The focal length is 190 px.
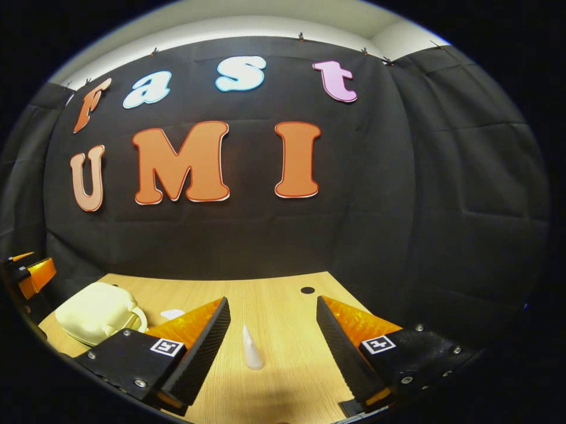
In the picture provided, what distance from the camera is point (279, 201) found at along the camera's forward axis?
65.8cm

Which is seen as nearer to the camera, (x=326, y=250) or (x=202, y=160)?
(x=202, y=160)

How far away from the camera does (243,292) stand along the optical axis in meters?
0.617

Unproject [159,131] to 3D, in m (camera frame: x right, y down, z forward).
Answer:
(-0.420, -0.324, 0.496)

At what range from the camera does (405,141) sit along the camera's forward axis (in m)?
0.662

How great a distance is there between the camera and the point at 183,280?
2.187ft

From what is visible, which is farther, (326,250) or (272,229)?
(326,250)

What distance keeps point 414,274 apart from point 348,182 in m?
0.546

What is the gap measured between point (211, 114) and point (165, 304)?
0.766 meters

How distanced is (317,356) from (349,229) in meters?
0.569

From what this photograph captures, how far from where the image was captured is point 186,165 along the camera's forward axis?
54.7 cm

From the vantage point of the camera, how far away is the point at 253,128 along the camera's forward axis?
0.579 meters

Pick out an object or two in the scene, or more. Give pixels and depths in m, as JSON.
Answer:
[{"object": "white cone-shaped tube", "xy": [251, 348], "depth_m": 0.243}]

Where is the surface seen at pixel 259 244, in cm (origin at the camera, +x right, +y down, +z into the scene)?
(-8.5, 13.5, 68.3)

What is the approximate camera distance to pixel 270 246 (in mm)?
695

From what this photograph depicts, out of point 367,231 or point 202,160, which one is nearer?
point 202,160

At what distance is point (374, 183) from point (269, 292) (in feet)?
2.084

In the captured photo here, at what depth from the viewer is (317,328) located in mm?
415
